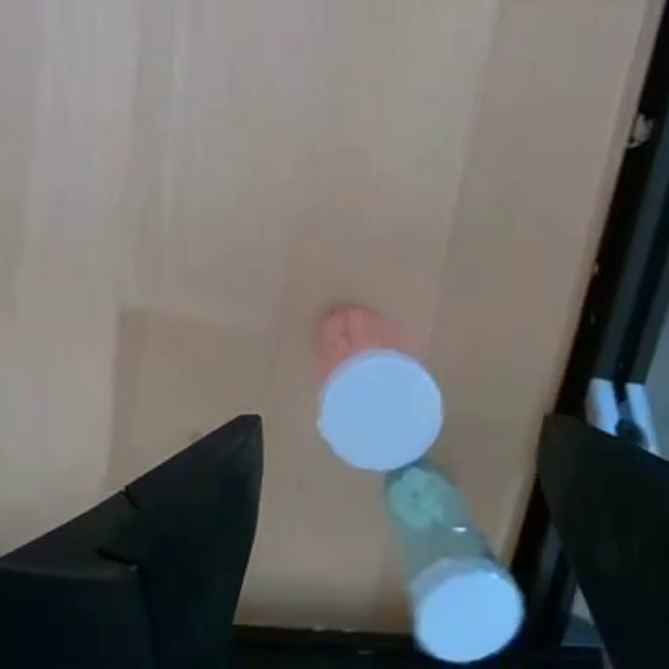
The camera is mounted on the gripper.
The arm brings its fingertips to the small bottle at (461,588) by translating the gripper 19 millimeters right, 49 millimeters down and 18 millimeters forward.
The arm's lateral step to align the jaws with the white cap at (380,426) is 2 millimeters left.
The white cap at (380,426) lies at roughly 126 millimeters from the camera.
